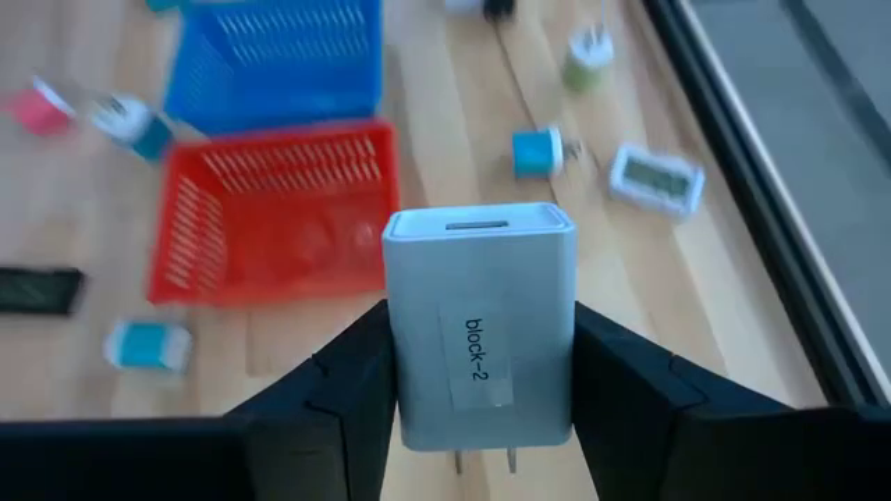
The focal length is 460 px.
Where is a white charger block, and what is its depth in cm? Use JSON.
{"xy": [478, 259], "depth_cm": 8.4}
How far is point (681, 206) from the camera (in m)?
0.322
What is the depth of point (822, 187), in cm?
125.3
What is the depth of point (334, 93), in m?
0.392
